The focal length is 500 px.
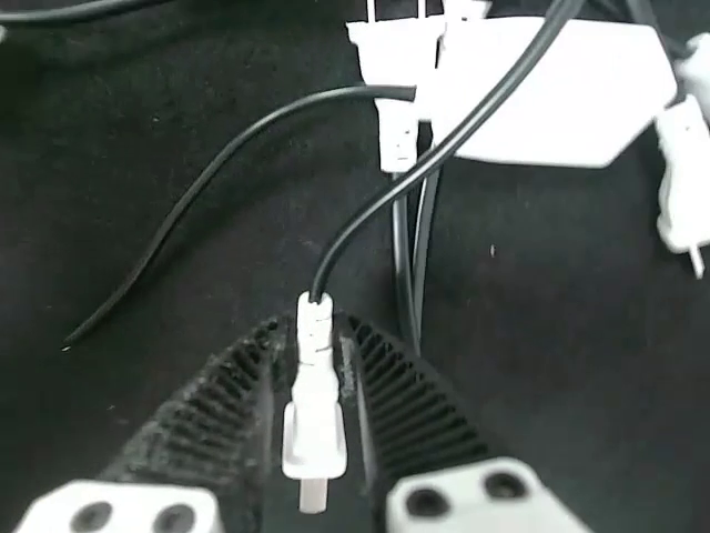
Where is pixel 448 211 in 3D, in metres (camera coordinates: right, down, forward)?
(0.029, -0.014, 0.147)

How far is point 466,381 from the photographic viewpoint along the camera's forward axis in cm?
16.1

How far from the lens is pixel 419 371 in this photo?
4.17 inches

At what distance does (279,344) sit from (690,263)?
12.3 centimetres

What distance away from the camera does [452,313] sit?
15.5 cm

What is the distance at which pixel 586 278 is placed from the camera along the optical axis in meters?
0.151

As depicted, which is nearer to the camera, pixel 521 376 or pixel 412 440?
pixel 412 440

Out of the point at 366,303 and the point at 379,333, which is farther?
the point at 366,303

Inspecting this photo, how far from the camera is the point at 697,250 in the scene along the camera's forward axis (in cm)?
14.7

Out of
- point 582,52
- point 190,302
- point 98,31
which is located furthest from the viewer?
point 190,302

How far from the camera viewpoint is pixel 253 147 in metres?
0.143

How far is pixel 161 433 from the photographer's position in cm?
9.0

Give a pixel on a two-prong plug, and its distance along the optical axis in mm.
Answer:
(314, 428), 119 mm

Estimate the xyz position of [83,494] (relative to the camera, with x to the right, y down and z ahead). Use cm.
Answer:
(-3.9, 3.4, 7.4)

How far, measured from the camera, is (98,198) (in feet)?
0.487

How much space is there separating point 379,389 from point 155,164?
0.303ft

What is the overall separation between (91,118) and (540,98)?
0.119 meters

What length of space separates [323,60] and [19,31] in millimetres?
83
